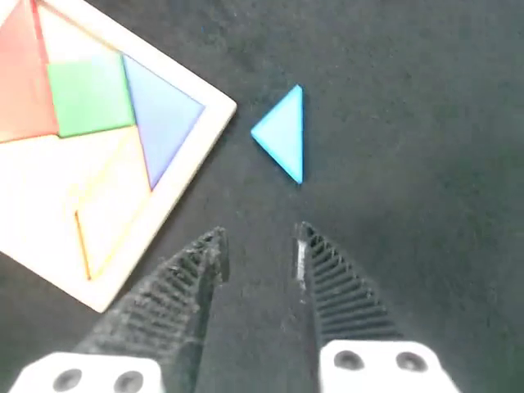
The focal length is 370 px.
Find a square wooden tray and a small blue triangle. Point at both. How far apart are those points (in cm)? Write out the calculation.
Square wooden tray: pixel (214, 115), depth: about 18.5 cm
Small blue triangle: pixel (282, 134), depth: about 18.6 cm
Offset across the image: about 3.5 cm
Depth offset = 18.6 - 18.5 = 0.1 cm
Total distance = sqrt(offset across the image^2 + depth offset^2) = sqrt(3.5^2 + 0.1^2) = 3.5 cm
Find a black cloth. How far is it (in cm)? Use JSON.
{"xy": [409, 123], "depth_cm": 19.9}
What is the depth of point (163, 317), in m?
0.089
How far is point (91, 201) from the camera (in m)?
0.180
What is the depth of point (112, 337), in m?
0.083
